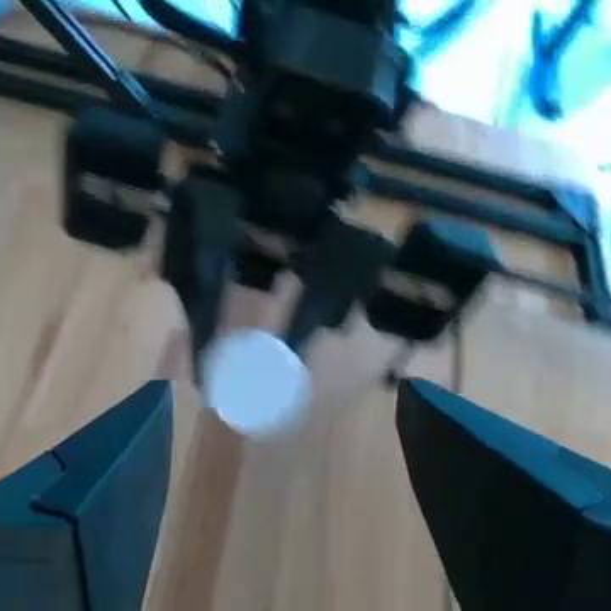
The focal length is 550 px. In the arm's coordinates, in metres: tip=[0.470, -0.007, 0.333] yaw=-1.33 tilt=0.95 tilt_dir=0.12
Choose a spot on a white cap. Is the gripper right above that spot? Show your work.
White cap: at (255, 389)
Going straight down, the gripper lands at: (180, 586)
Offset right in the picture ≈ 0.003 m
Offset up in the picture ≈ 0.029 m
Picture right, in the arm's axes = (cos(yaw), sin(yaw)) = (cos(-1.33), sin(-1.33)) = (0.238, -0.971)
Picture up, in the arm's axes = (-sin(yaw), cos(yaw)) = (0.971, 0.238)
Move = offset right · picture right + offset up · picture up = 0.003 · (0.238, -0.971) + 0.029 · (0.971, 0.238) = (0.029, 0.004) m
Goal = tip + move = (0.470, -0.007) + (0.029, 0.004) = (0.499, -0.003) m
Length of the move = √(0.029² + 0.004²) = 0.029 m
Lined up (within 0.02 m)? 0.029 ≥ 0.02, so no
